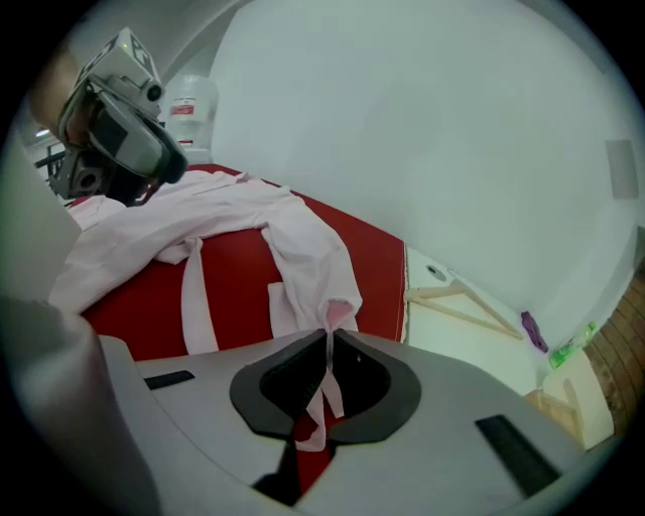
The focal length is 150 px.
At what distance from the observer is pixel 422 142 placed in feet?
1.150

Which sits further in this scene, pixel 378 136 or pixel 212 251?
pixel 378 136

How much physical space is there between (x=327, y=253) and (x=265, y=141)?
67.3 centimetres

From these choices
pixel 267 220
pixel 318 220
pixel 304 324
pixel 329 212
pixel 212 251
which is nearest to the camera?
pixel 304 324

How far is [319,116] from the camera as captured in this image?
438mm

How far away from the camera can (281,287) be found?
178 mm

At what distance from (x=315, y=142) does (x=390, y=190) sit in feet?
1.075

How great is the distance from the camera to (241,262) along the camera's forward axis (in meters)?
0.195

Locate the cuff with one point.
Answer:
[325,303]

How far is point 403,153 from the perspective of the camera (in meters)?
0.389

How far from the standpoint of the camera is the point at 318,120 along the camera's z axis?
1.461ft

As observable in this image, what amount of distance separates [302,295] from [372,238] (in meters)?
0.296

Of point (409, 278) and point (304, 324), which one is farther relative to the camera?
point (409, 278)

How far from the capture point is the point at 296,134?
1.643ft

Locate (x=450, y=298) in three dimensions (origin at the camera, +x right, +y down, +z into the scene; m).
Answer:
(0.262, 0.092, 0.272)

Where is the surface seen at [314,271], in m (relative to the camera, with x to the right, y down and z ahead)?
(-0.020, 0.021, 0.207)

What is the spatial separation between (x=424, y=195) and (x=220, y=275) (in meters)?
0.542

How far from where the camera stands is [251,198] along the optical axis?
1.128 feet
